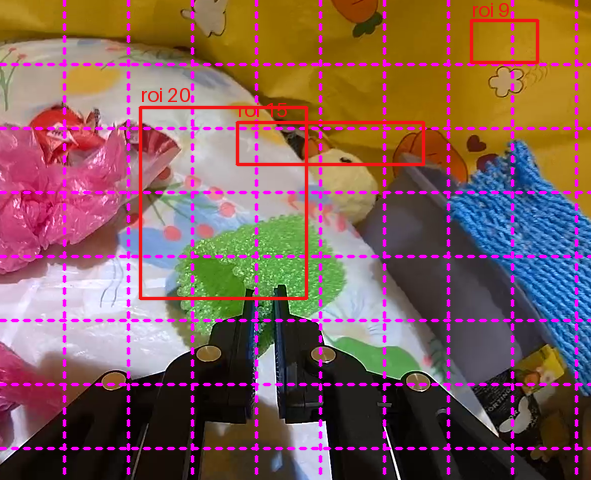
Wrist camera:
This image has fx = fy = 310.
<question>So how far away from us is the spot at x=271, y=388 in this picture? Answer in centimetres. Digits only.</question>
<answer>14.9</answer>
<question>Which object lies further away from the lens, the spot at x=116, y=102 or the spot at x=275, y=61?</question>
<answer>spot at x=275, y=61</answer>
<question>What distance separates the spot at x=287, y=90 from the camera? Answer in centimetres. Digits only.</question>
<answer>45.7</answer>
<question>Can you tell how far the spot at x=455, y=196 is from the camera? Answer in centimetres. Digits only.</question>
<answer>16.9</answer>
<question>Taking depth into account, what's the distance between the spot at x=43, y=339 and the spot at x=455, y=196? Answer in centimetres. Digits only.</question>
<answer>23.8</answer>
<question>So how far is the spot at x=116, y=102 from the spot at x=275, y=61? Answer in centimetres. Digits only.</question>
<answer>27.4</answer>
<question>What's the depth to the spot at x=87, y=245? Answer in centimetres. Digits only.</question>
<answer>14.2</answer>
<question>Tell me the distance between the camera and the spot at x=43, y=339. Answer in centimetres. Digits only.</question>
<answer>10.0</answer>
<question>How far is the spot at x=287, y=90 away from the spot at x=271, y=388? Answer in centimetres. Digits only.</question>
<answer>44.6</answer>
